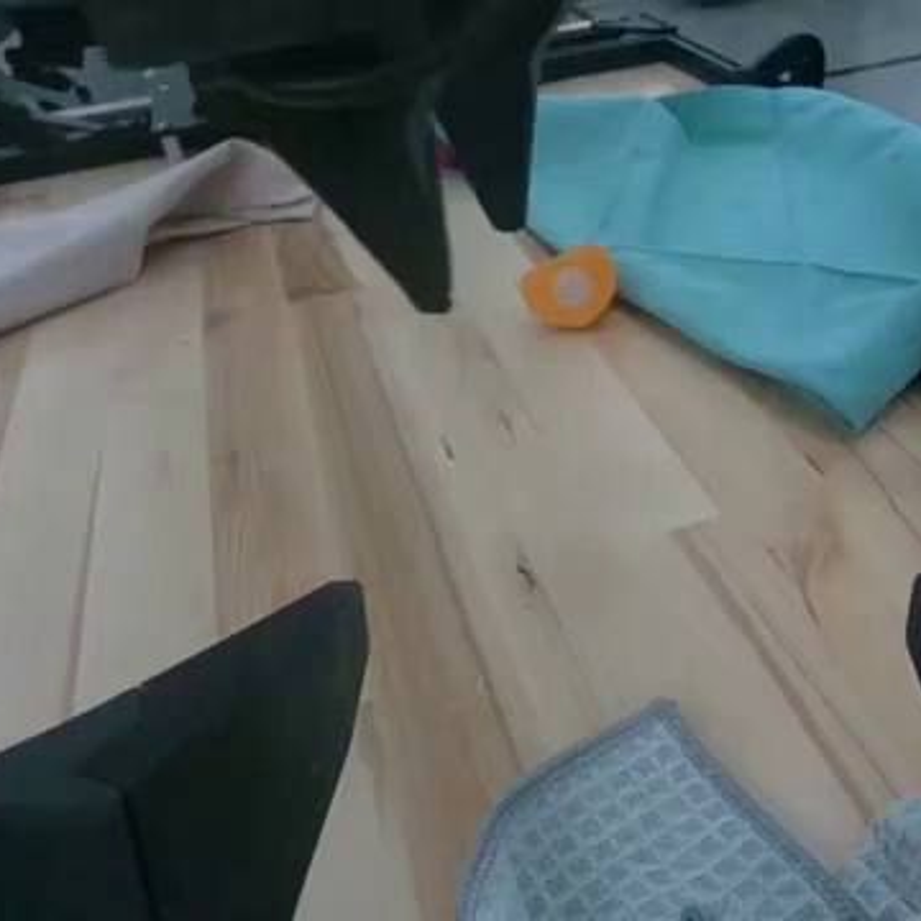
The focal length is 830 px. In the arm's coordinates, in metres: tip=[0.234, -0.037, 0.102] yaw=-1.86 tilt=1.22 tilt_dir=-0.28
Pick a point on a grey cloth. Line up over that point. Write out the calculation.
Grey cloth: at (628, 835)
Going straight down, the gripper lands: below the picture
Gap right in the picture ≈ 0.002 m
Gap up in the picture ≈ 0.022 m
Picture right, in the arm's axes = (cos(yaw), sin(yaw)) = (cos(-1.86), sin(-1.86)) = (-0.285, -0.958)
Picture up, in the arm's axes = (-sin(yaw), cos(yaw)) = (0.958, -0.285)
Move = gap right * picture right + gap up * picture up = 0.002 * (-0.285, -0.958) + 0.022 * (0.958, -0.285) = (0.021, -0.008) m
Goal = tip + move = (0.234, -0.037) + (0.021, -0.008) = (0.255, -0.045) m
Distance to move = sqrt(0.021^2 + (-0.008)^2) = 0.022 m
Lined up before moving (within 0.02 m)? 0.022 >= 0.02, so no
